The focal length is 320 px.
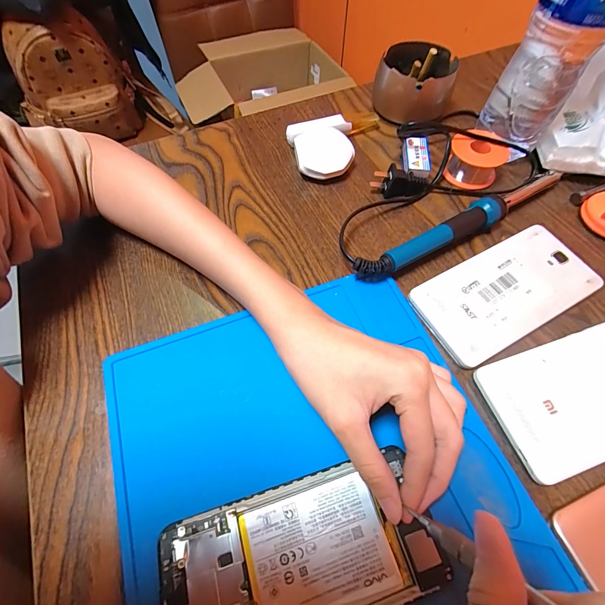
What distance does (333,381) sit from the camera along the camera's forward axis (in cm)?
18.2

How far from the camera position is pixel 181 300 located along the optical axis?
26.2 cm

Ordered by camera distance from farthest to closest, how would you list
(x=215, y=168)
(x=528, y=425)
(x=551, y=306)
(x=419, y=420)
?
(x=215, y=168) → (x=551, y=306) → (x=528, y=425) → (x=419, y=420)

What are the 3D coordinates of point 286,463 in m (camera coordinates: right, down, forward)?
(-0.010, 0.101, 0.201)

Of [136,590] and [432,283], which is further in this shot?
[432,283]

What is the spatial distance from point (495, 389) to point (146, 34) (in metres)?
1.36

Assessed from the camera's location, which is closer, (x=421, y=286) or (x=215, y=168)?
(x=421, y=286)

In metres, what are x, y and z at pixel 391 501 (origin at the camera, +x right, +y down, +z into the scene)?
(0.048, 0.107, 0.174)

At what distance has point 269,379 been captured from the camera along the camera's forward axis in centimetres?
22.5

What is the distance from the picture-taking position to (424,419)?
0.16 meters

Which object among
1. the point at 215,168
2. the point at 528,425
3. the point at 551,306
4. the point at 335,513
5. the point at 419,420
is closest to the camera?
the point at 419,420

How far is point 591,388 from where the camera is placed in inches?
8.67

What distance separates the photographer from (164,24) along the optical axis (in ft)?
3.06

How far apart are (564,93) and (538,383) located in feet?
0.83

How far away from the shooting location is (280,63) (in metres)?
0.85

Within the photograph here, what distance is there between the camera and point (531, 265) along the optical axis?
10.33 inches

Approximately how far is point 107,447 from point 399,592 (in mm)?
191

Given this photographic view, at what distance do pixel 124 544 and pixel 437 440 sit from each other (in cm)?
18.6

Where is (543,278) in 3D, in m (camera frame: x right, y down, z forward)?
(0.191, -0.019, 0.256)

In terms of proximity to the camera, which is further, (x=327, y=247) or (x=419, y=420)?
(x=327, y=247)

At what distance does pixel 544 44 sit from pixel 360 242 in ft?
0.69

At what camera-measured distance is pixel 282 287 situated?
0.697 ft

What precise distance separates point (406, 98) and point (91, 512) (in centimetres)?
46.1
